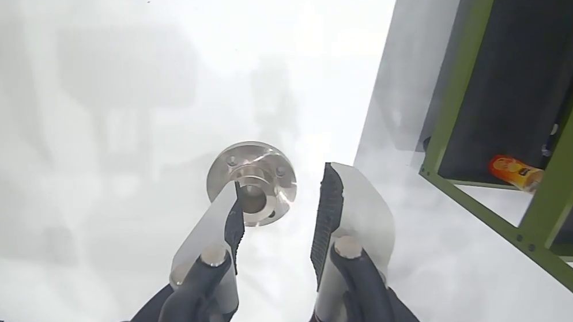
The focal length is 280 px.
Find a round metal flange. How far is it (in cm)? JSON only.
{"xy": [263, 166], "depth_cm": 16.4}
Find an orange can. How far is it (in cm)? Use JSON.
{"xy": [516, 170], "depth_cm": 63.8}
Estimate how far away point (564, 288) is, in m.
1.105
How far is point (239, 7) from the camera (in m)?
0.138
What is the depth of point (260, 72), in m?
0.151
